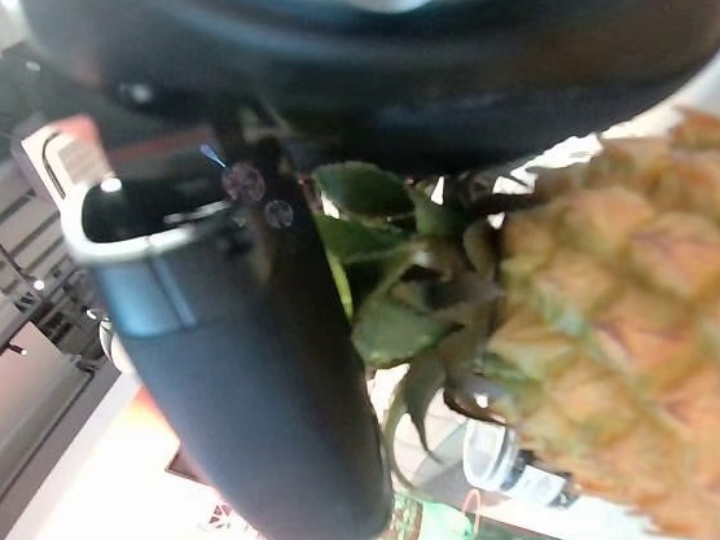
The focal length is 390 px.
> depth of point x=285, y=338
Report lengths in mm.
52 mm
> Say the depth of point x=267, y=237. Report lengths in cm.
4.9 cm
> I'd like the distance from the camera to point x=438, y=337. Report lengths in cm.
6.6 cm
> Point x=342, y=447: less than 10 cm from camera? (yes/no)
Yes
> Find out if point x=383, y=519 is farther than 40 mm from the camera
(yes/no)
Yes
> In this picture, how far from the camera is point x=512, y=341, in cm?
6.3 cm
